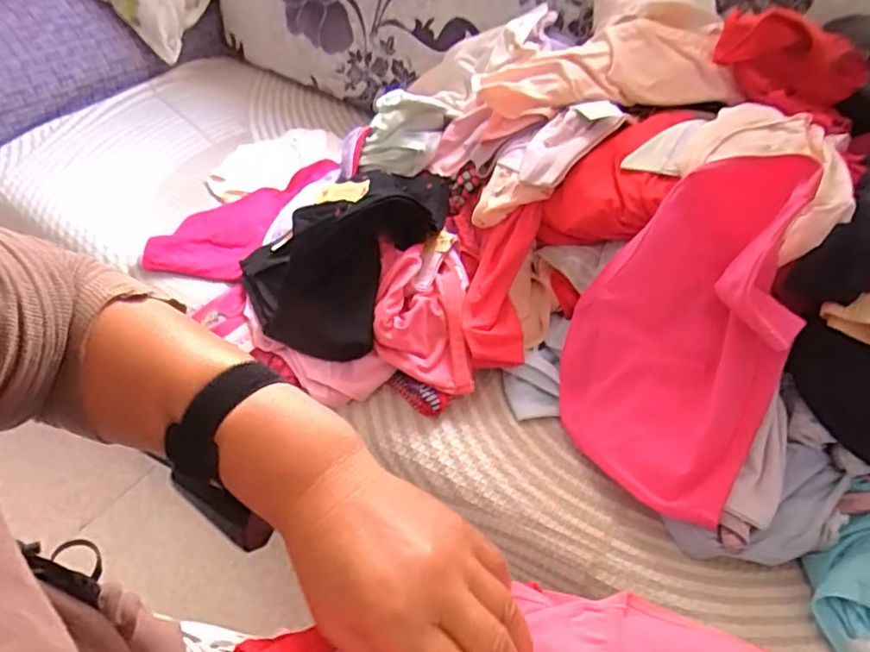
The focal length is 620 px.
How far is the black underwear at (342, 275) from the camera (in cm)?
68.3
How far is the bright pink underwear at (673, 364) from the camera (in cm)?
53.2
